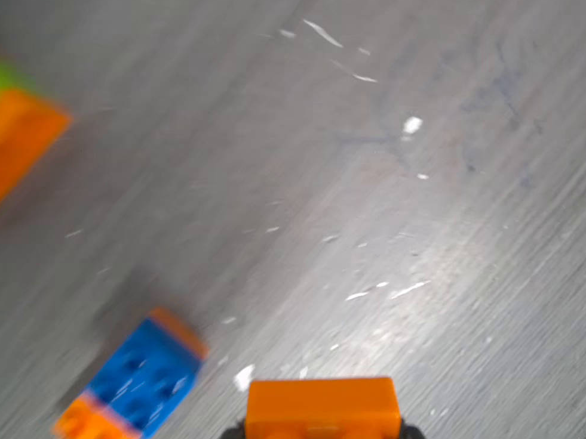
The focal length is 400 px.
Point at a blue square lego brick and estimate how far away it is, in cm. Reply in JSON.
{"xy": [142, 384], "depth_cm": 15.3}
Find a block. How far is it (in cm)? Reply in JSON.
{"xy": [321, 429], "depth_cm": 7.8}
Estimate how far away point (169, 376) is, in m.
0.16
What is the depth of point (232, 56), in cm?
17.4
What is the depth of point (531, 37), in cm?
18.8
